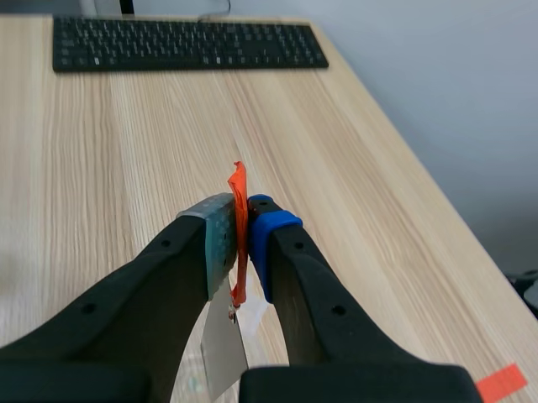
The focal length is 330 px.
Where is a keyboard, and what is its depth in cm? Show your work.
Position in the image: (186, 44)
Endpoints: (53, 44), (319, 44)
Apparent size = 319 - 53 = 266 px
Real size ≈ 40.8 cm
Depth = focal length * real size / apparent size = 330 * 40.8 / 266 = 50.6 cm
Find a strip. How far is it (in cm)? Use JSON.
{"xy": [240, 227], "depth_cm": 12.3}
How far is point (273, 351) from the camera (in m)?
0.294
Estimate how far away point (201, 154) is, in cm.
40.6
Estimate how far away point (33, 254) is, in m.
0.300
